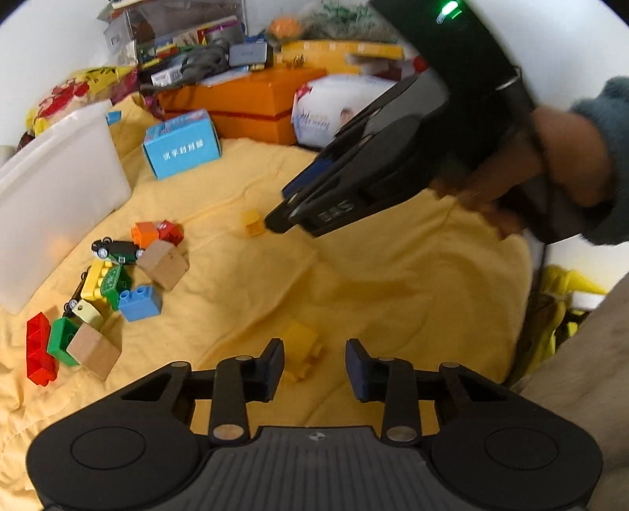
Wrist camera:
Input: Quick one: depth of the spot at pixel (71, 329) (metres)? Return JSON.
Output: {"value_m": 0.175}
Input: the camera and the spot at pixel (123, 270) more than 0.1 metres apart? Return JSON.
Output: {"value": true}
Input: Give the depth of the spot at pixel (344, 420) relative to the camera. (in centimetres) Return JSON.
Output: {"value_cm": 14.9}
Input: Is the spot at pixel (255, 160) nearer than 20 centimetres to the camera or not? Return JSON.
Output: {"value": false}
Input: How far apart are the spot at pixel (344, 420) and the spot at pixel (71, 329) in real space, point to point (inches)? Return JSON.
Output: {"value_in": 8.6}
